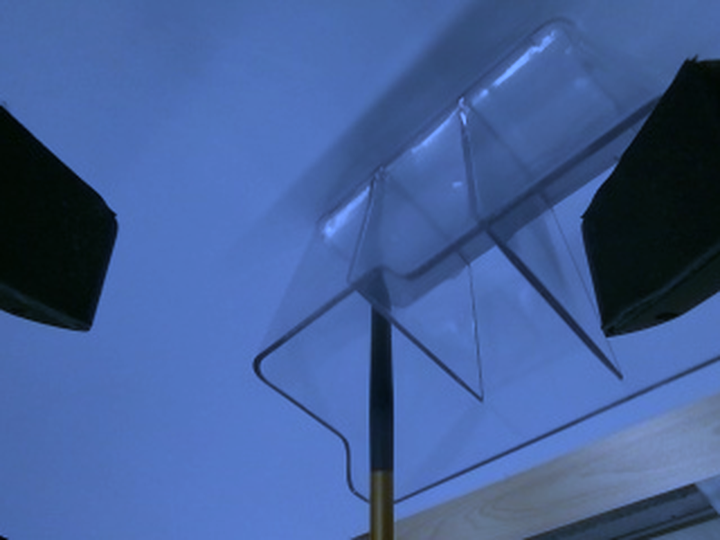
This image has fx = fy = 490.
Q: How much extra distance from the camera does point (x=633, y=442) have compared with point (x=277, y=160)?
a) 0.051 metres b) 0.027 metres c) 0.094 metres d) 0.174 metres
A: c
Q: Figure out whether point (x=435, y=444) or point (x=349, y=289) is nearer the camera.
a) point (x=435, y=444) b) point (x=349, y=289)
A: b
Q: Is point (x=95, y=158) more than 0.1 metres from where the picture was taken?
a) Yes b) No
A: a
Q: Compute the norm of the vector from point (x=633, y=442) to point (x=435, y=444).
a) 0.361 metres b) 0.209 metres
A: b
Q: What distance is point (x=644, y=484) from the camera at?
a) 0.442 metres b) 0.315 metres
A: b
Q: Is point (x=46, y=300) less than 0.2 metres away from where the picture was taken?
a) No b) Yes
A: b
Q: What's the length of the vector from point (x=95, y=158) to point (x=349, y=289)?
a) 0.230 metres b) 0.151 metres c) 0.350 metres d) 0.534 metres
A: b
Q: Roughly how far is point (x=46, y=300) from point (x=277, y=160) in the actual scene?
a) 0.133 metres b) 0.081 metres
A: a
